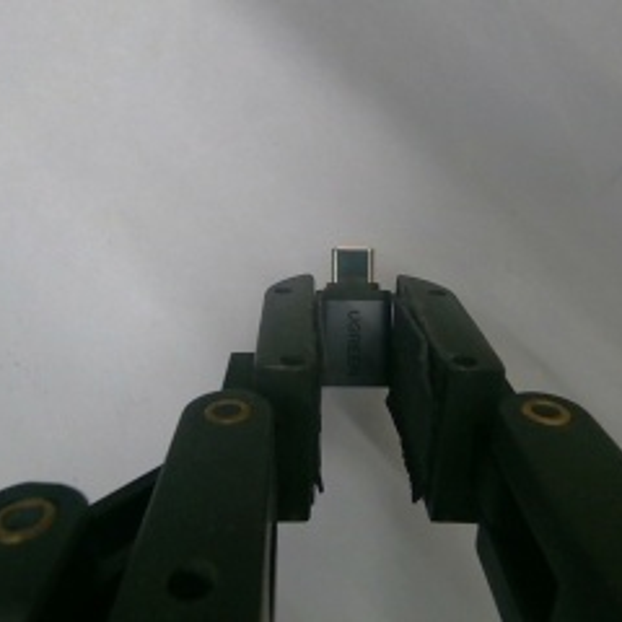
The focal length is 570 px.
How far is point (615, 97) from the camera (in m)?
0.14
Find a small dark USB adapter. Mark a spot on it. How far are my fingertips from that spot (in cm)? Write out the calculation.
Where the fingertips would meet: at (354, 343), depth ~ 11.2 cm
Small dark USB adapter: at (353, 304), depth ~ 9.6 cm
Forward = object depth - fingertip depth = 9.6 - 11.2 = -1.6 cm
Right of the fingertips ~ -0.1 cm
Down from the fingertips ~ -0.8 cm
Distance = sqrt(forward**2 + right**2 + down**2) = sqrt((-1.6)**2 + (-0.1)**2 + (-0.8)**2) = 1.8 cm
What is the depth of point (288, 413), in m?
0.08
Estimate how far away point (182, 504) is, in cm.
5.7
